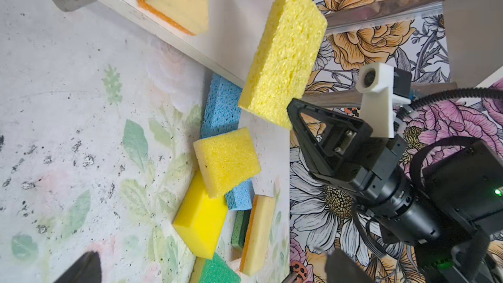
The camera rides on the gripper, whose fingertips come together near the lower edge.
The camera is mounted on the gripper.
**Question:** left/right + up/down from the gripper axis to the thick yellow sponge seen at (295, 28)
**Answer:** 7.5 cm to the right; 4.2 cm up

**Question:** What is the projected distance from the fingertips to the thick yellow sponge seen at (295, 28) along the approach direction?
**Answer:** Around 20.4 cm

